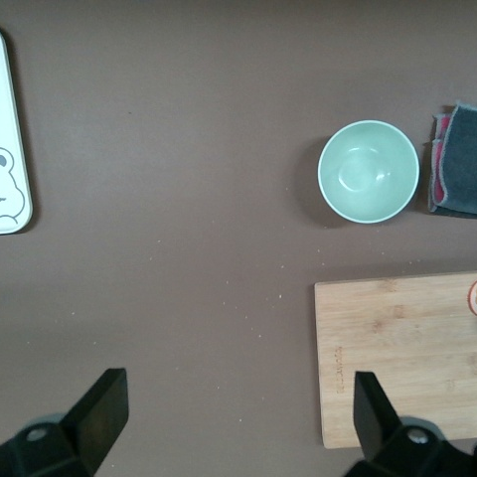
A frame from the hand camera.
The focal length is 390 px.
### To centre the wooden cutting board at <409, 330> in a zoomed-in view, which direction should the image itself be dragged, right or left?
left

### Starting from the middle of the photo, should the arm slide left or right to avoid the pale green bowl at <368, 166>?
left

